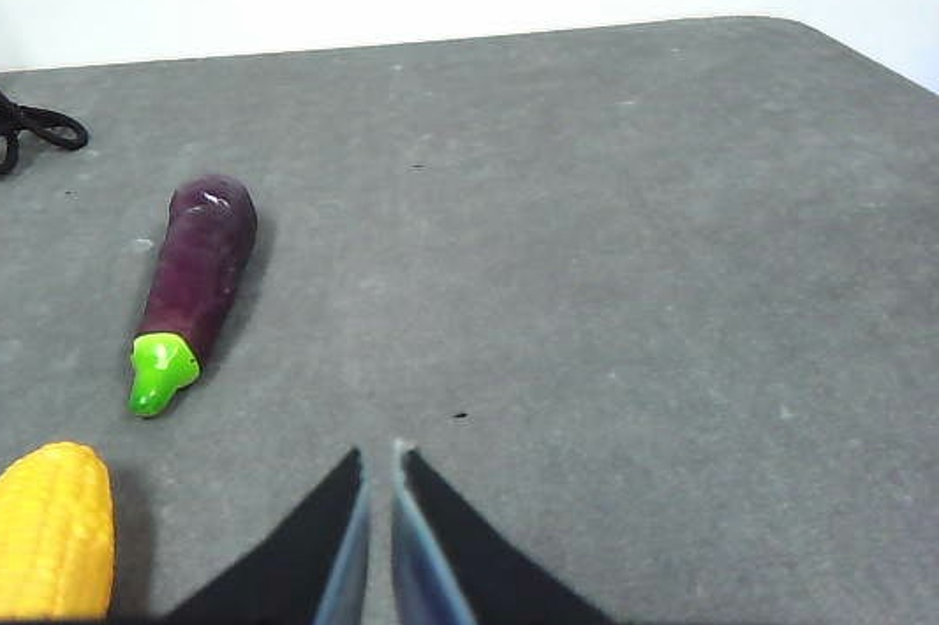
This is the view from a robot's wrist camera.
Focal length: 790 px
For someone being photographed and looking back at this camera, is the eggplant at (212, 219) on their left or right?
(A) left (B) right
(B)

If a vertical line swept across the image from left to right, which would it hit last: the corn at (36, 551) or the eggplant at (212, 219)?
(A) the corn (B) the eggplant
(B)

If the arm drove the camera straight at either of the eggplant at (212, 219) or the corn at (36, 551) at the same speed, which would leave less time to stop before impact?
(A) the eggplant (B) the corn
(B)

If you crop this photo a little at a time from the bottom edge, which of the eggplant at (212, 219) or the corn at (36, 551) gets cut off first?
(A) the eggplant (B) the corn
(B)

Which of the eggplant at (212, 219) or the corn at (36, 551) would a wiper moving upward from the image's bottom border reach sooner?
(A) the eggplant (B) the corn
(B)

To slide the corn at (36, 551) toward the centre of the photo, which side of it should you push on, right or left?
(A) left (B) right
(A)

